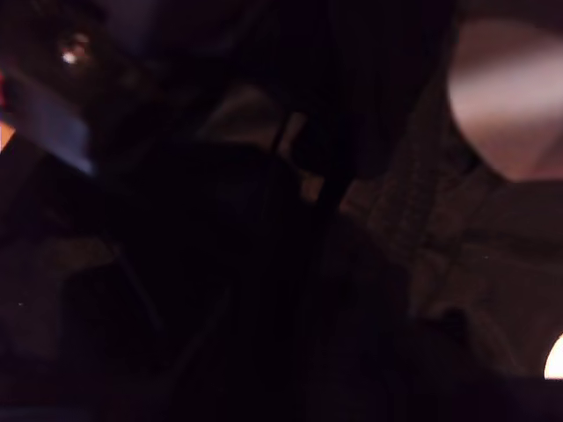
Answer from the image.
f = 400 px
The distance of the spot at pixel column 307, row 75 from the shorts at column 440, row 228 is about 8.4 cm.
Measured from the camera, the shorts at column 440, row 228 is 16.5 cm away.
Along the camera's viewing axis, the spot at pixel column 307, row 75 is 16.9 cm out.
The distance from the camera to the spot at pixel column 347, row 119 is 16.8 cm.
